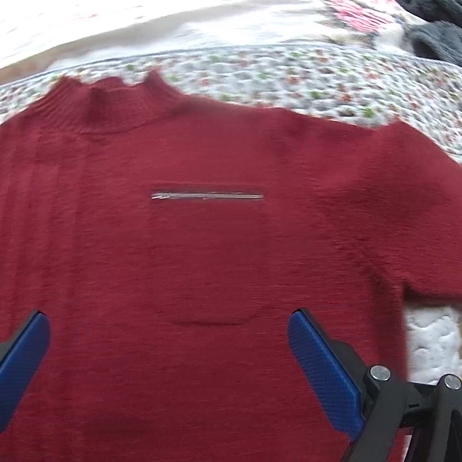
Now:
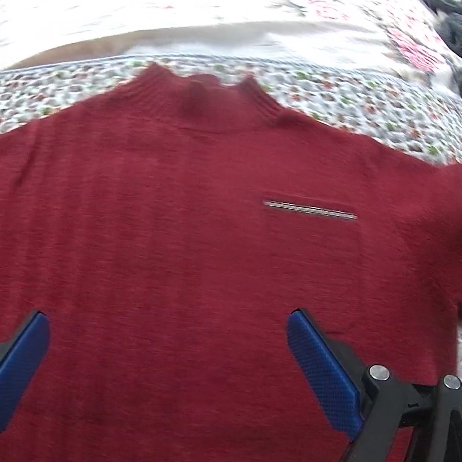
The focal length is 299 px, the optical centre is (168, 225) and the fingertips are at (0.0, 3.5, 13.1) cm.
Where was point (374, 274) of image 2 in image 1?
[283, 257]
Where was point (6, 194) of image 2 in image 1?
out of view
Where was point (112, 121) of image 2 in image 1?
[25, 137]
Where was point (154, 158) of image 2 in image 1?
[55, 167]
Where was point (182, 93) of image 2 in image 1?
[84, 100]
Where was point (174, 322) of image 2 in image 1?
[63, 316]
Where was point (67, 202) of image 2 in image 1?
out of view
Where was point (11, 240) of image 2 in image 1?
out of view
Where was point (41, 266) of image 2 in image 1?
out of view
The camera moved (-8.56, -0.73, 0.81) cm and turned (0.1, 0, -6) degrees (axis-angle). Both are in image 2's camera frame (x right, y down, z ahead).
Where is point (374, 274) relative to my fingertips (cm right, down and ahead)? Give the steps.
Same point in image 1: (283, 257)
Lens distortion: too large to triangulate
Depth by eye ≈ 19.7 cm
Right of the camera ≈ 16.5 cm
Down from the camera ≈ 3.9 cm
From the fingertips = (right, down, depth) - fingertips = (16.5, 3.9, 19.7) - (0.0, 3.5, 13.1) = (16.5, 0.4, 6.6) cm
Between the fingers? no
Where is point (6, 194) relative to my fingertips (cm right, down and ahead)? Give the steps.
Same point in image 1: out of view, so can't triangulate
Depth by eye ≈ 24.0 cm
Right of the camera ≈ -14.6 cm
Down from the camera ≈ -2.8 cm
From the fingertips = (right, down, depth) - fingertips = (-14.6, -2.8, 24.0) - (0.0, 3.5, 13.1) = (-14.6, -6.3, 10.9) cm
Between the fingers? no
